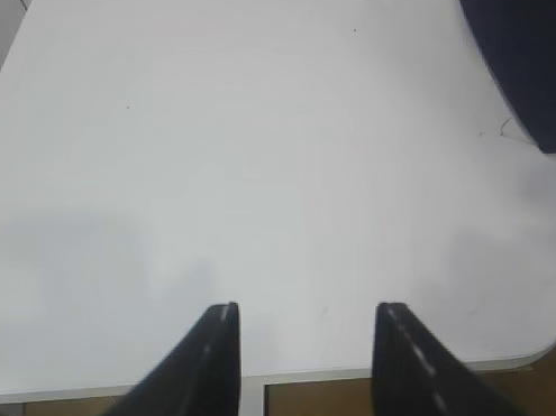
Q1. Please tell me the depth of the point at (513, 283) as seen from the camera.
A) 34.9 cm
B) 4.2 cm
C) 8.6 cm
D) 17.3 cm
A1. A

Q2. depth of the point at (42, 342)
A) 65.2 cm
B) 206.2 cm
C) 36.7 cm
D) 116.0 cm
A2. C

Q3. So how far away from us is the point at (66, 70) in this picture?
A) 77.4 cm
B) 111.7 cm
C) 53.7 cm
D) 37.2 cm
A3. C

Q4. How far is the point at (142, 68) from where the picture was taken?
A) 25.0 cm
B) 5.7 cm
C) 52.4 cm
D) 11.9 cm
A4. C

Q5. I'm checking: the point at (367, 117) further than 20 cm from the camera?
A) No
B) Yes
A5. B

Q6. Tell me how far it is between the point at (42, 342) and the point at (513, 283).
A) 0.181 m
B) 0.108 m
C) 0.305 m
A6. C

